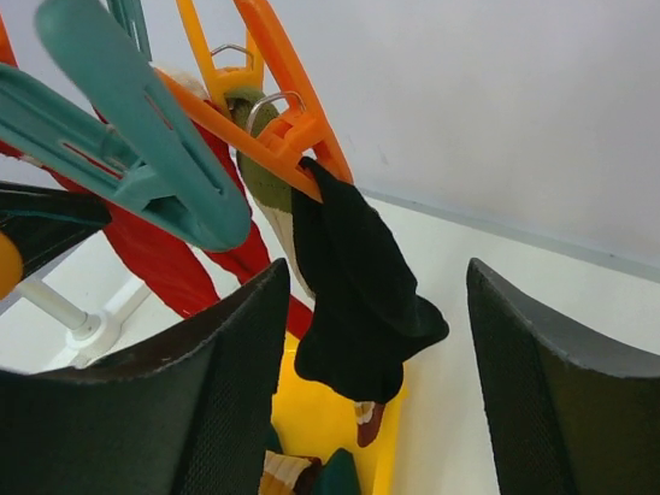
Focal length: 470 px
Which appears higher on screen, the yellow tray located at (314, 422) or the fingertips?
The fingertips

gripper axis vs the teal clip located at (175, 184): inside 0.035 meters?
No

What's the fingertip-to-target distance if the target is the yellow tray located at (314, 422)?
Roughly 386 millimeters

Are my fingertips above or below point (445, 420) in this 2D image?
Above

